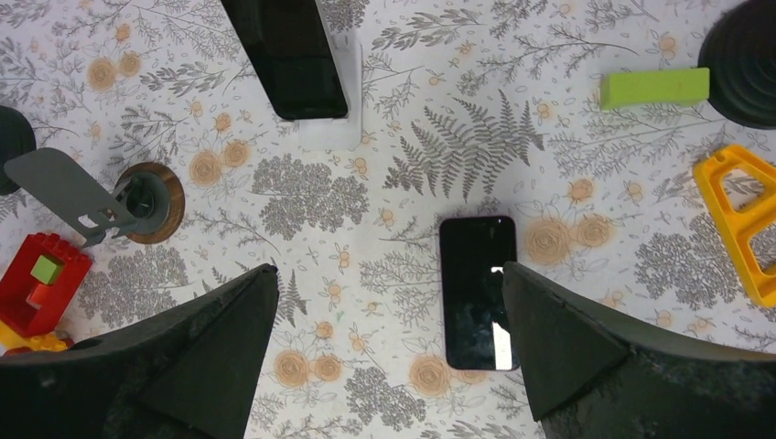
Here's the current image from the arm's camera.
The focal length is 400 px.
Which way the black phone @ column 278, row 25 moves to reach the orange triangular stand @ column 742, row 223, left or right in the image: right.
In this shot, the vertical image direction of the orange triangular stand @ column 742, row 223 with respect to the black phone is down.
